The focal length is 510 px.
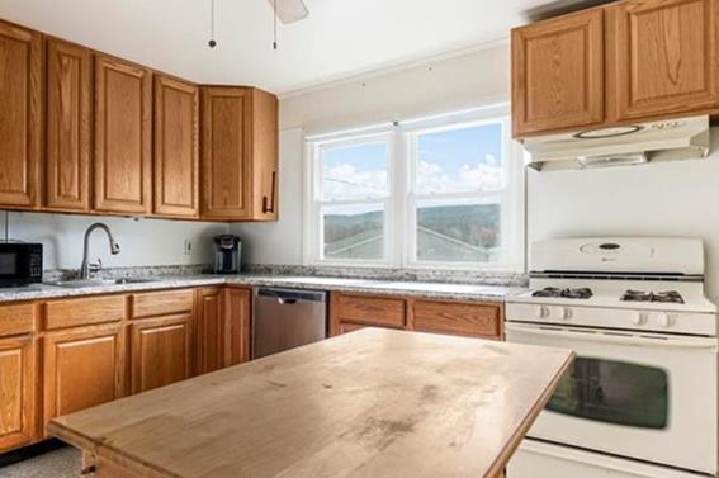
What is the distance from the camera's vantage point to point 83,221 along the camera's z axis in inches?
132

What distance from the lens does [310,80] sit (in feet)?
12.9

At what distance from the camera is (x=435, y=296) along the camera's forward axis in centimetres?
282

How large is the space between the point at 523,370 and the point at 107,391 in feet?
8.20

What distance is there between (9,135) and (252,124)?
5.86 ft

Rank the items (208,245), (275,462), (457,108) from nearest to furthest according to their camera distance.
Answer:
(275,462), (457,108), (208,245)

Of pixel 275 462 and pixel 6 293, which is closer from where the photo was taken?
pixel 275 462

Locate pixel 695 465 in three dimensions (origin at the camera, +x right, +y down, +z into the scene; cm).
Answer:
(131, 92, 223)

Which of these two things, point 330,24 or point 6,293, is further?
point 330,24

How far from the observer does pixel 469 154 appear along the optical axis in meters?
3.56

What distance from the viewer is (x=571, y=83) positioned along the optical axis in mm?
2717

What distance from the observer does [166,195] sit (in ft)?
11.8

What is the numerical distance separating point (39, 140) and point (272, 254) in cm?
202

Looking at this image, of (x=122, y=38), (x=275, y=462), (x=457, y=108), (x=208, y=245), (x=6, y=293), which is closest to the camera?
(x=275, y=462)

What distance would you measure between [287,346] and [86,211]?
1.57m

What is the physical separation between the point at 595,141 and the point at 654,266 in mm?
687

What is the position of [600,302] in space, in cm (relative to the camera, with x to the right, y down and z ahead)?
(103, 29, 243)

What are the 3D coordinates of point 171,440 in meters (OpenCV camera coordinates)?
(-0.32, 0.34, 0.79)

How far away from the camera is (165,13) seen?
8.69 feet

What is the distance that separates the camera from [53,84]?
113 inches

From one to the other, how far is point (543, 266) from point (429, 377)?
1.90 metres

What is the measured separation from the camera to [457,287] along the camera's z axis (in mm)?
3180
